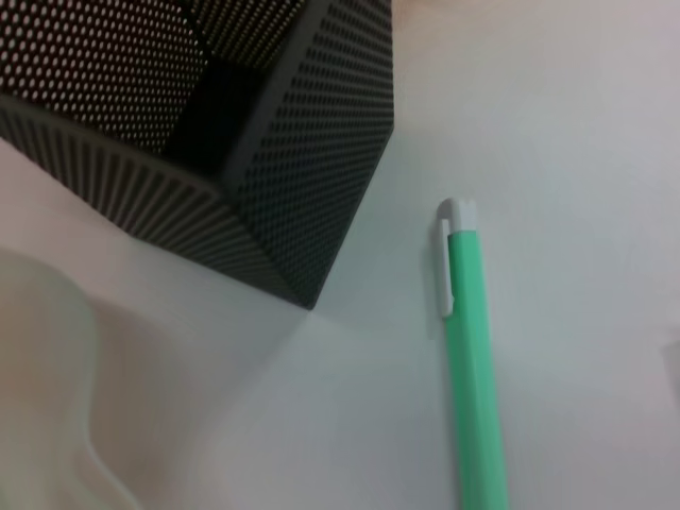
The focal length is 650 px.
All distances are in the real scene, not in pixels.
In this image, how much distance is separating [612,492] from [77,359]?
0.148 m

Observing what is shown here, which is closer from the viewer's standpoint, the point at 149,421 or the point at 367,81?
the point at 367,81

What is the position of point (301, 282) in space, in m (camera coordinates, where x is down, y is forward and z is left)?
(0.007, 0.181, 0.009)

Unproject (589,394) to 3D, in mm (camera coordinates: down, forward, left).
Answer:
(40, 190, -75)

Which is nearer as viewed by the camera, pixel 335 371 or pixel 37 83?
pixel 37 83

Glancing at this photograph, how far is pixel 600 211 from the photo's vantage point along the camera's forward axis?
8.05 inches

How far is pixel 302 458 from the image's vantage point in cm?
19.4

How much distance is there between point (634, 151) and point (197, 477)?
0.559ft

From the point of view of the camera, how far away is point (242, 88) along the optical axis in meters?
0.224

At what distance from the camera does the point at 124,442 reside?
0.201m

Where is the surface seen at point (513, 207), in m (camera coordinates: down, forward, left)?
(-0.016, 0.208, -0.058)

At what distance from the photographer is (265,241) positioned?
0.453 ft

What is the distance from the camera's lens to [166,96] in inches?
8.19

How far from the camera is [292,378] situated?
0.201 meters

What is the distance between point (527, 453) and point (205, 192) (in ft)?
0.419

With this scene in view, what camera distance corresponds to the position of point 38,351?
0.591ft

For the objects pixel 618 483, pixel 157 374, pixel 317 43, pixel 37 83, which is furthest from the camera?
pixel 157 374

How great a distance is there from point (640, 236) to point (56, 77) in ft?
0.563

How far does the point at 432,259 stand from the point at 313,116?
0.276ft

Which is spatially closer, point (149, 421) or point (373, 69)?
point (373, 69)

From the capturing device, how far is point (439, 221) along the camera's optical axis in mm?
207

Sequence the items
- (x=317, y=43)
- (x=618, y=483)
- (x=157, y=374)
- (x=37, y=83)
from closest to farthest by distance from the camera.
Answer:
(x=317, y=43) < (x=37, y=83) < (x=618, y=483) < (x=157, y=374)

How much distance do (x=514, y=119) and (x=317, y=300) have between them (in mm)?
89
